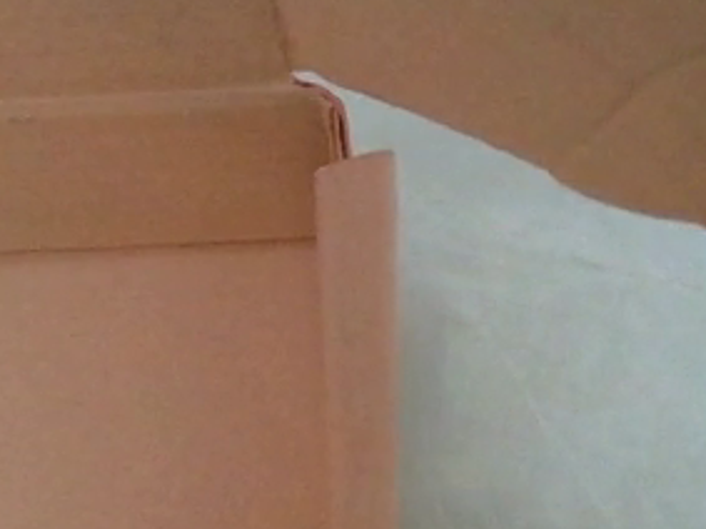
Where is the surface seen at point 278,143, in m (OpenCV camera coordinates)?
(-0.007, -0.011, 0.095)

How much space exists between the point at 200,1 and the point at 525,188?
7.6 centimetres

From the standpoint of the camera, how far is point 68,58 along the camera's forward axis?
7.9 cm

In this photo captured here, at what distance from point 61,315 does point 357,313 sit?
0.054 m

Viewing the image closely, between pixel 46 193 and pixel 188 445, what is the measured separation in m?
0.035

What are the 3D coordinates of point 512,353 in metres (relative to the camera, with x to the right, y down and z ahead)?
(0.022, 0.013, 0.136)

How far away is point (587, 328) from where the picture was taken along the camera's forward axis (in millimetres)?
136

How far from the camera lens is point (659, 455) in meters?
0.135

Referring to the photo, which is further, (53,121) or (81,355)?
(81,355)

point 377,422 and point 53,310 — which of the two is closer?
point 377,422

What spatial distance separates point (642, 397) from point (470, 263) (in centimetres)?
3.1

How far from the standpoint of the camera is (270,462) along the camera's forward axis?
0.118 metres

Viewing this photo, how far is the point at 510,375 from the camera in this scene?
0.136 m

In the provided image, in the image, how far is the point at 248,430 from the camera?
0.119 metres

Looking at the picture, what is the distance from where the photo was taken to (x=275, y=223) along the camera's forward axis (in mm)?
114

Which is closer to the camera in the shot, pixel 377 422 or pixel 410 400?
pixel 377 422

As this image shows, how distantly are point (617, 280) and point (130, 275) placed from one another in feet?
0.217

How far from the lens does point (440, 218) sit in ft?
0.451

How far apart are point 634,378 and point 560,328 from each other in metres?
0.013

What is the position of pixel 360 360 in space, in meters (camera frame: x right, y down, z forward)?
(0.001, 0.008, 0.081)

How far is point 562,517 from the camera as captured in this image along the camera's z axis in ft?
0.439
